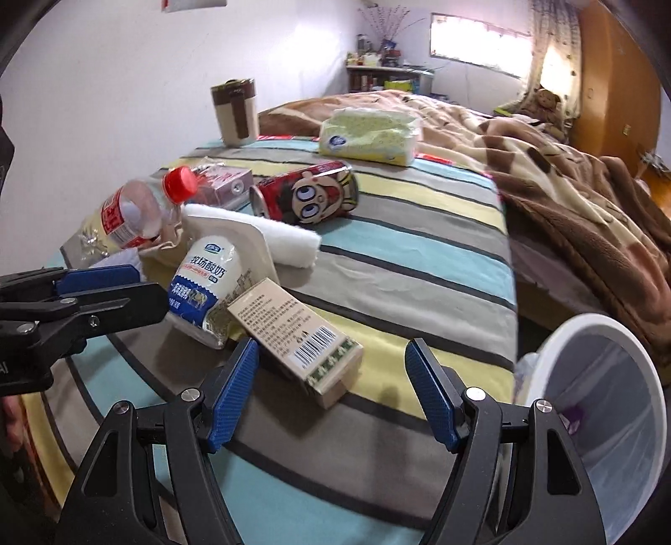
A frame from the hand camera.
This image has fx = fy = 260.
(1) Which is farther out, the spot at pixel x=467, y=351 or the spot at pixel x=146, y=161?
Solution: The spot at pixel x=146, y=161 is the more distant one.
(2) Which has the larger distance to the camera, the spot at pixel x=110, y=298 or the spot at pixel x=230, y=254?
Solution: It's the spot at pixel x=230, y=254.
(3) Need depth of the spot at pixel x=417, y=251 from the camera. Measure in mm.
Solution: The depth is 198 millimeters.
